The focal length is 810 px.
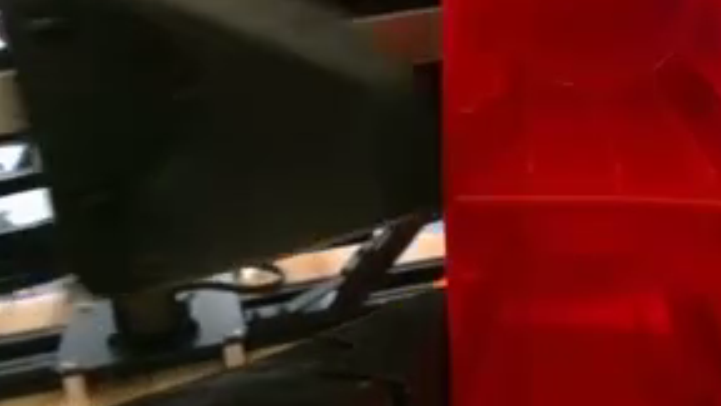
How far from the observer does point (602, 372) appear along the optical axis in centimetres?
8.0

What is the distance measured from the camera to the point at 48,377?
0.63 meters

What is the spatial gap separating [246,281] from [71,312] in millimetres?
139

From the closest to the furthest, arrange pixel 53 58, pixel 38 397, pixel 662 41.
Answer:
pixel 662 41
pixel 53 58
pixel 38 397

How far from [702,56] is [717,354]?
0.03 meters

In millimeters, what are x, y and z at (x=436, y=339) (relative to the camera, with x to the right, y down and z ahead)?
(8, 15, 87)

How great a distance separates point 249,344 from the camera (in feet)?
2.12

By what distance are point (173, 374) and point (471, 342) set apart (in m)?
0.57

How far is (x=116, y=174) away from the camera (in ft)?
0.39

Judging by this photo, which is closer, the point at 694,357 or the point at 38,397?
the point at 694,357

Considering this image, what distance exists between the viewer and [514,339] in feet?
0.27

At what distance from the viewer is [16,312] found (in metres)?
0.77

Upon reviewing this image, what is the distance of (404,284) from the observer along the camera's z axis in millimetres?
706

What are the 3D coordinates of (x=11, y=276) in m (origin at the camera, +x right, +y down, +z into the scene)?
(-0.055, 0.012, 0.142)

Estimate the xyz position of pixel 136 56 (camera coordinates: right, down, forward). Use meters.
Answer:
(-0.028, -0.019, 0.111)

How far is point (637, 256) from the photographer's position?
0.247ft

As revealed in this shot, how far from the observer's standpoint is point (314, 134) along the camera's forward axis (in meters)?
0.09

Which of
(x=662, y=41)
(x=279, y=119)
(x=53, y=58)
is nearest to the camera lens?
(x=662, y=41)

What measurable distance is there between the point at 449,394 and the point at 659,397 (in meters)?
0.02

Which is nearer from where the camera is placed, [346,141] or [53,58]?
[346,141]

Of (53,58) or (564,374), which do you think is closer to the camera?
(564,374)

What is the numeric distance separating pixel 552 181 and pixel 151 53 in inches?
2.31
